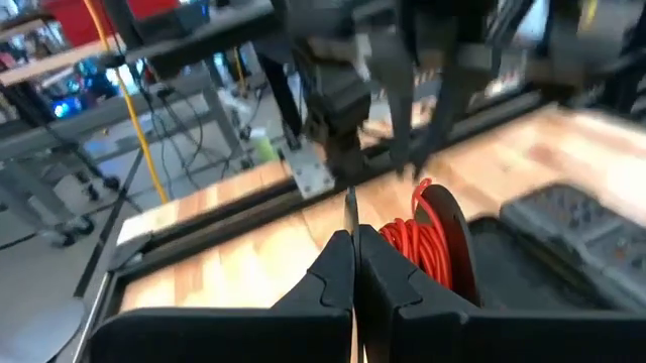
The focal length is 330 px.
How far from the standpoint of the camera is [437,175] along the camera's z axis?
0.469 meters

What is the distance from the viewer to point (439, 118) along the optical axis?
205 mm

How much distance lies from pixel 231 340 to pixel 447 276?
87 mm

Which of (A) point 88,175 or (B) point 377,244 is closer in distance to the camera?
(B) point 377,244

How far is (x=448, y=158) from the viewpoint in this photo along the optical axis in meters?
0.495

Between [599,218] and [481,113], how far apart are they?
0.900ft

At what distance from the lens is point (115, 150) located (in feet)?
6.502

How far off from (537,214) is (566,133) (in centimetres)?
20.8

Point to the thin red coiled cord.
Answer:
(433, 242)

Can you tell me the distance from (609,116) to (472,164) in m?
0.217

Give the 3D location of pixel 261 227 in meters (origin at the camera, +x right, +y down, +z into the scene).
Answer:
(-0.093, 0.063, 0.480)

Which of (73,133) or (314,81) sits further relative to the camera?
(73,133)

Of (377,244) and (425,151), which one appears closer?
(377,244)

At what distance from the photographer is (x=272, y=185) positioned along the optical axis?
53.0cm

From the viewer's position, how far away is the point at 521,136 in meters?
0.490

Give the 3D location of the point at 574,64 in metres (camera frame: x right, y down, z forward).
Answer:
(0.137, -0.066, 0.178)

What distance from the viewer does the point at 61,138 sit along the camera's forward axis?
1.748m

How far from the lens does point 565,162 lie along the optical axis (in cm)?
41.9
